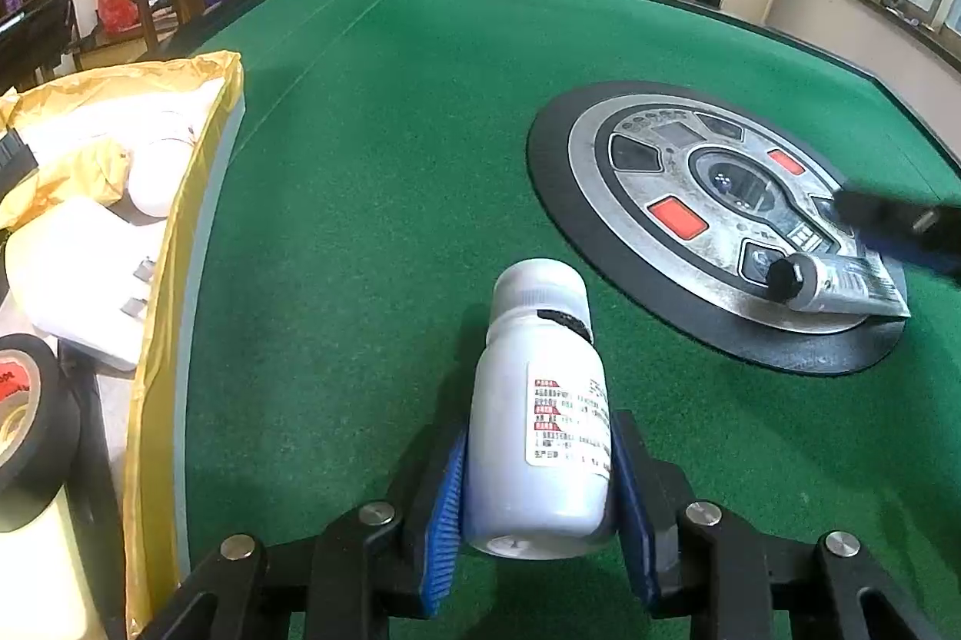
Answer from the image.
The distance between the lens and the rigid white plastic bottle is 8.9cm.
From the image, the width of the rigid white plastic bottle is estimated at 3.1cm.
